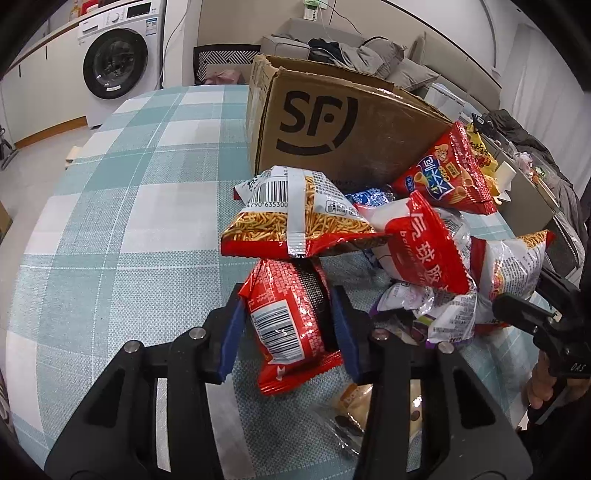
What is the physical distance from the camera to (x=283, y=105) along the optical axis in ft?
0.490

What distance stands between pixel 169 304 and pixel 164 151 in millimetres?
208

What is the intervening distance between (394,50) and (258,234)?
2168 millimetres

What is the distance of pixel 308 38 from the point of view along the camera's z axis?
1.498m

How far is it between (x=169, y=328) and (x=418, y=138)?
0.268m

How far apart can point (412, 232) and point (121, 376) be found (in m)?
0.160

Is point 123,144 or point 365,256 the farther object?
point 123,144

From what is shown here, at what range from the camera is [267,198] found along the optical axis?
122 mm

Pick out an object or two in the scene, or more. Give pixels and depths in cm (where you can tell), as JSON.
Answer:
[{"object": "checked tablecloth", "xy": [111, 222], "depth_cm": 17.0}, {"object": "red cone-crisp bag", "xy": [443, 170], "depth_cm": 18.8}, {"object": "washing machine", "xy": [115, 63]}, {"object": "open SF cardboard box", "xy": [351, 122], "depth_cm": 16.5}, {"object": "red snack bag", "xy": [292, 325], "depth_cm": 9.4}]

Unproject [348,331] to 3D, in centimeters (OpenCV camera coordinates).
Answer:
(2.2, 3.7, 7.7)

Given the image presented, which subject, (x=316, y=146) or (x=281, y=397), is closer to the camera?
(x=281, y=397)

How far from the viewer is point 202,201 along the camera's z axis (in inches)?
8.18

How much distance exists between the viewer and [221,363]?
0.208ft

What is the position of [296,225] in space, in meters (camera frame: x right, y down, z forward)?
(0.003, -0.003, 0.117)

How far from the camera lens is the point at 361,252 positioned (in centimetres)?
20.4

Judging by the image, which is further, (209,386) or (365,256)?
(365,256)

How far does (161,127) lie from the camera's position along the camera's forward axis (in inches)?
11.63

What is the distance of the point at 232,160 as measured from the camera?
26.0cm
